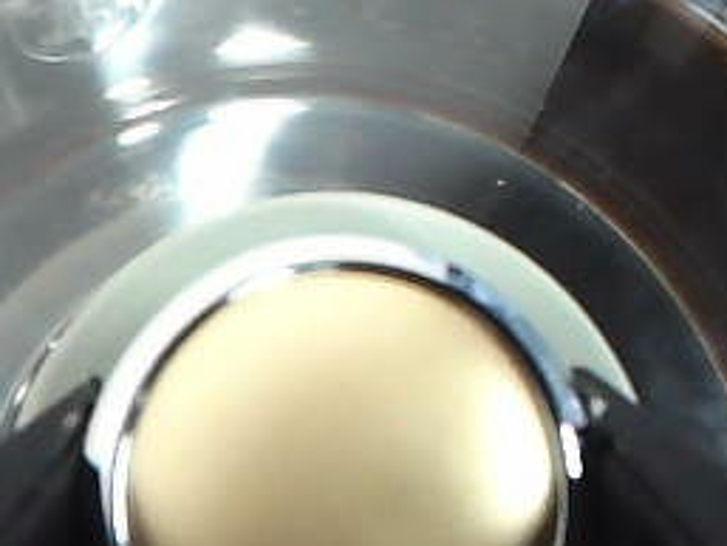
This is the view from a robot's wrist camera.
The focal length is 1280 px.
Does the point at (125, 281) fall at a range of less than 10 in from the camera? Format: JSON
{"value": true}
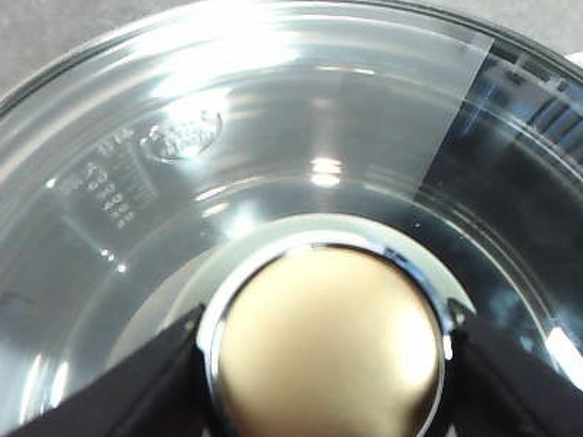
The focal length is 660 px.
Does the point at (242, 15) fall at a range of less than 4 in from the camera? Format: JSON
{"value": false}
